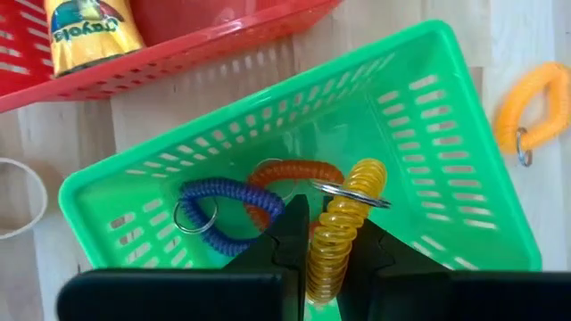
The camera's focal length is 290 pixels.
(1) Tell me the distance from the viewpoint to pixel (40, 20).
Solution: Estimated at 13.0 cm.
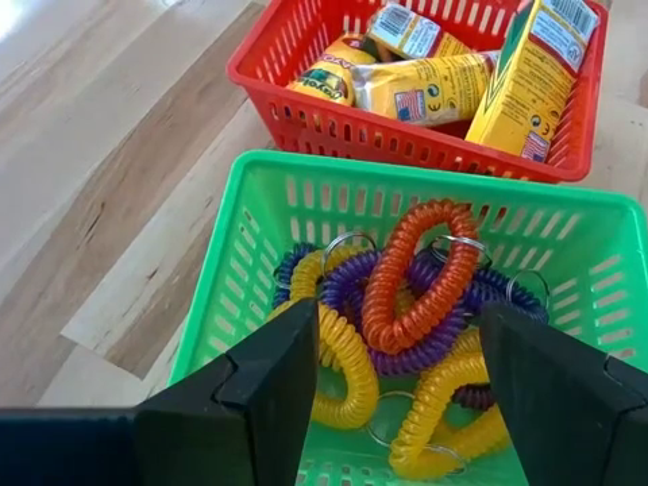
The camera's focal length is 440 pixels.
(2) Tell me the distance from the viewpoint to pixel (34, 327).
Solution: Estimated at 19.6 cm.
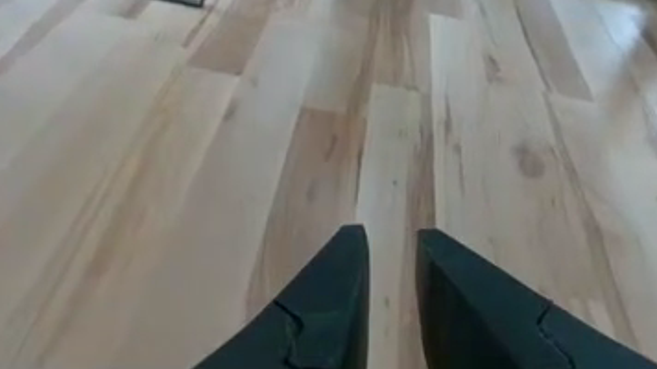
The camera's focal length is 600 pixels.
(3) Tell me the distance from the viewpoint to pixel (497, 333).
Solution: Estimated at 6.9 cm.
